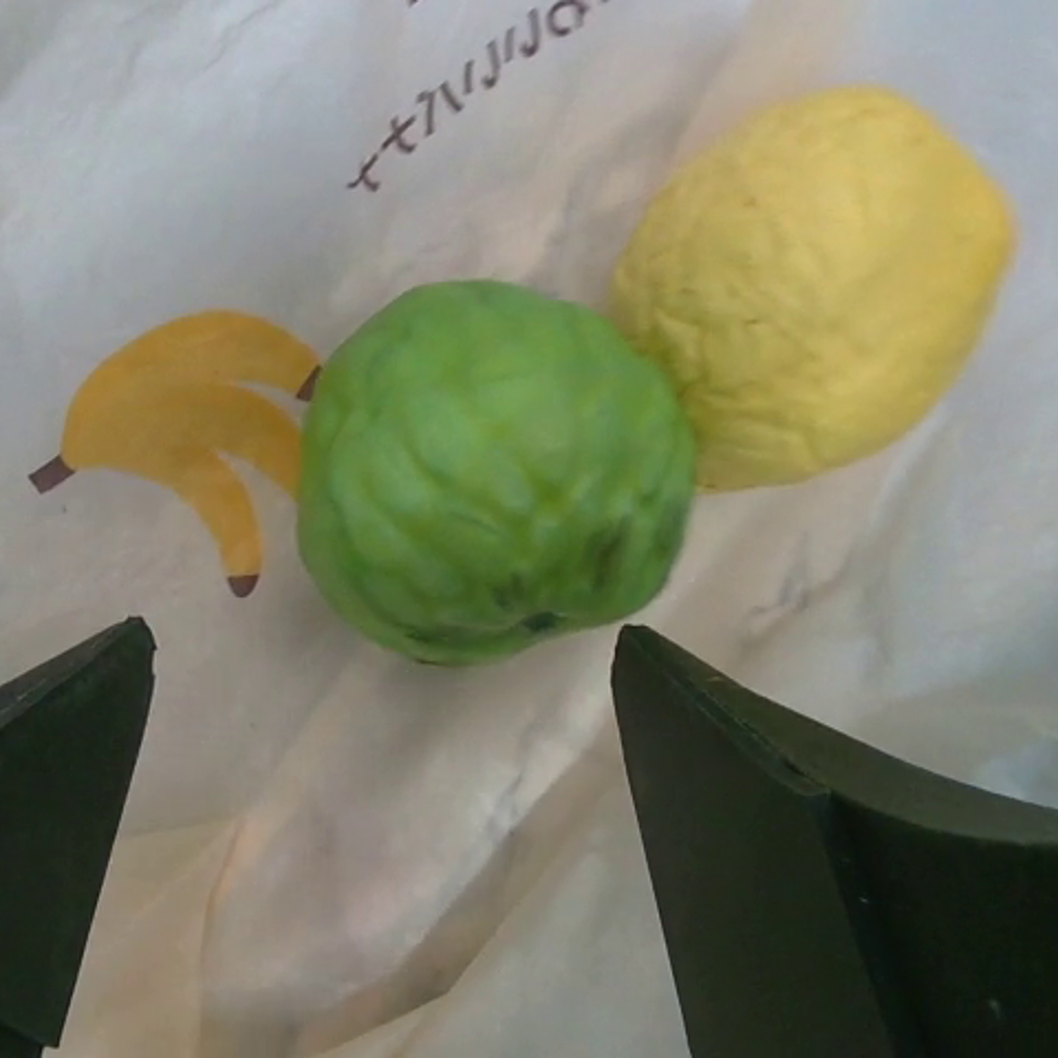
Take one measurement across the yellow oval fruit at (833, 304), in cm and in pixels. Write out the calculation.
Actual size ≈ 6.9 cm
Endpoints: (741, 126), (900, 433)
Apparent size = sqrt((900 - 741)^2 + (433 - 126)^2) = 346 px
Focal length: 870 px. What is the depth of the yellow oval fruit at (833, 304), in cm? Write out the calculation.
Distance from the camera = focal length * actual size / apparent size = 870 * 6.9 / 346 = 17.3 cm
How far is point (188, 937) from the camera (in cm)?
19.2
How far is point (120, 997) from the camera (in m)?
0.189
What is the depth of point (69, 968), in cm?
11.5
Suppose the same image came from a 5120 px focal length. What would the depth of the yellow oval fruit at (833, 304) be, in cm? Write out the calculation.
Distance from the camera = focal length * actual size / apparent size = 5120 * 6.9 / 346 = 102.1 cm
